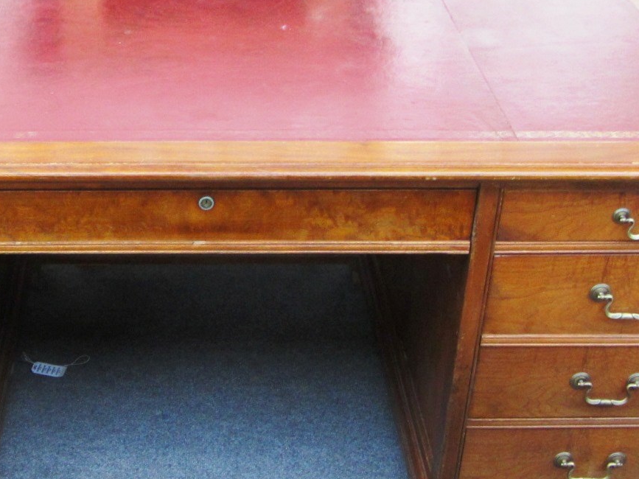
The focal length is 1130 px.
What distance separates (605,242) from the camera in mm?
1431

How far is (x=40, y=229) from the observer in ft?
4.39

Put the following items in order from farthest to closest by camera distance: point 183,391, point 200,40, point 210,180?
point 183,391 > point 200,40 > point 210,180

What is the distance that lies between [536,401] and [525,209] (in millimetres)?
312

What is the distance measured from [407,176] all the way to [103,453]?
2.64 ft

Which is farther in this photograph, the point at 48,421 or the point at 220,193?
the point at 48,421

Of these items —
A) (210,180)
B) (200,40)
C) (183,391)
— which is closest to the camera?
(210,180)

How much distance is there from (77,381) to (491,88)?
0.92m

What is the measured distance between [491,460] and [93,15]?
868mm

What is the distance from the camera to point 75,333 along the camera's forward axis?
2104 millimetres

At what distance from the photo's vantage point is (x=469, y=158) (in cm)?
135

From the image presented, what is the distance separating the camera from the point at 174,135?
1.35 meters

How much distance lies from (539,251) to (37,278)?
3.87ft

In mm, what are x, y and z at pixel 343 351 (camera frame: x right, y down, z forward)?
(44, 209, 2115)

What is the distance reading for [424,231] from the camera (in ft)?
4.58

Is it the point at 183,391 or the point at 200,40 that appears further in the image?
the point at 183,391

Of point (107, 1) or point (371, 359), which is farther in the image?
point (371, 359)

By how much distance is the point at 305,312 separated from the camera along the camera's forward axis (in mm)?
2220

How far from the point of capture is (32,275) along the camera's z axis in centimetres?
223

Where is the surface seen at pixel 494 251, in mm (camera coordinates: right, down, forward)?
(215, 15, 1421)

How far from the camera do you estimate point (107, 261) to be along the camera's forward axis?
7.55 ft

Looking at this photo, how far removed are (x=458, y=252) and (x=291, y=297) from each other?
88cm

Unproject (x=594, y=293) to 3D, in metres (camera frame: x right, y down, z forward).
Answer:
(0.35, 0.07, 1.47)
